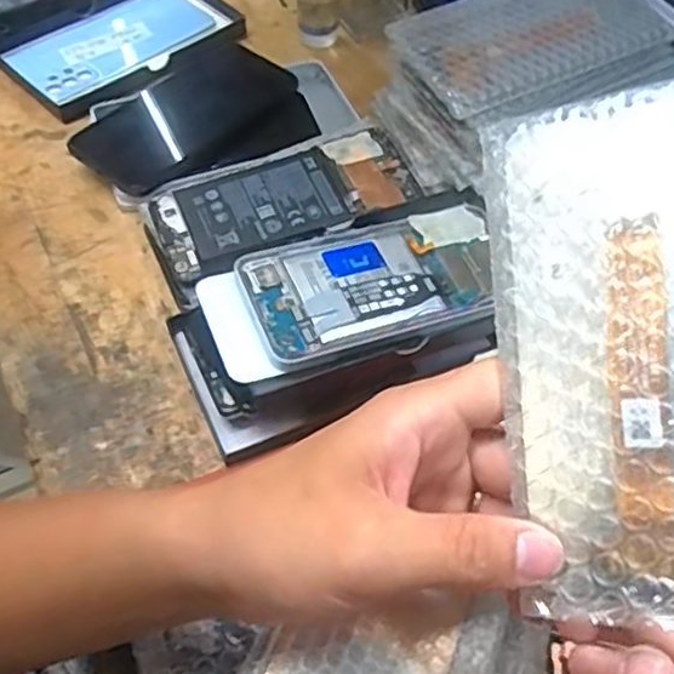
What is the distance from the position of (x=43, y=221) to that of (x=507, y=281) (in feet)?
1.13

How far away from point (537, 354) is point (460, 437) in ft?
0.13

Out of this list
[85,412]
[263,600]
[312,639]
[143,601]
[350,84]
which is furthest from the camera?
[350,84]

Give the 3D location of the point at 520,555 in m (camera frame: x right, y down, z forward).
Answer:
(0.058, 0.068, 0.243)

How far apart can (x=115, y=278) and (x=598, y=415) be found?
12.70 inches

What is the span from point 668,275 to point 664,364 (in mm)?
27

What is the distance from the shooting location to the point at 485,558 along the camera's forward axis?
9.35 inches

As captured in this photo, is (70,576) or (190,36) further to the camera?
(190,36)

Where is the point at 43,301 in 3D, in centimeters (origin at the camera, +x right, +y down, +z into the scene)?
(-17.5, -2.2, 46.3)

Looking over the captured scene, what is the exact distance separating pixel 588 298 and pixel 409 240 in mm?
202

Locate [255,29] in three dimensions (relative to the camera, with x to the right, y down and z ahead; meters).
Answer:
(-0.068, -0.255, 0.622)

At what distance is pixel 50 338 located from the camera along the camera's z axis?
1.459 feet

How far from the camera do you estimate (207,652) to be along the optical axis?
1.117ft

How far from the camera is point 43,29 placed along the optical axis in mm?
599

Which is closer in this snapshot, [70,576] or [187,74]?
[70,576]

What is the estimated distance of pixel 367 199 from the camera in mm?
468

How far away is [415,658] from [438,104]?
0.994 ft

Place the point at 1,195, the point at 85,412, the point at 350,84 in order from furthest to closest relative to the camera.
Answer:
the point at 350,84
the point at 1,195
the point at 85,412

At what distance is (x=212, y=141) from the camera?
1.694 feet

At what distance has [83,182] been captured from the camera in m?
0.52

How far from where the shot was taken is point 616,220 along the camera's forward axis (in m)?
0.24

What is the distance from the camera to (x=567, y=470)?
24.7 cm

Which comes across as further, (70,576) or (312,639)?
(312,639)
